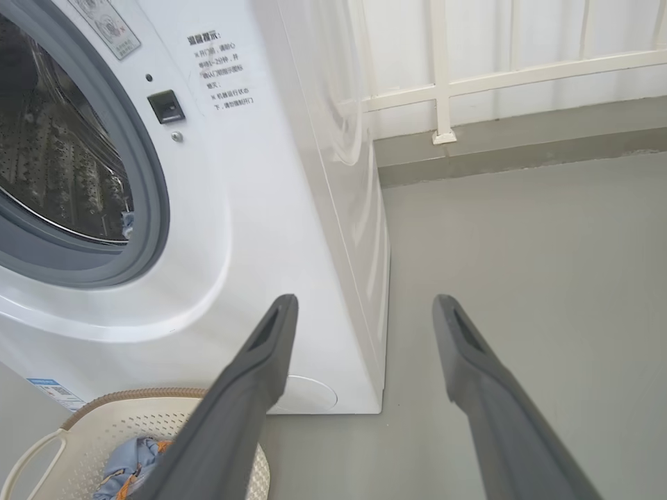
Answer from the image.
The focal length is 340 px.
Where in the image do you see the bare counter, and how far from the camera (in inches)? can't see any bare counter
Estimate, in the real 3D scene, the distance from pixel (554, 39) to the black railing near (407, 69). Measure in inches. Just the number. not in the image
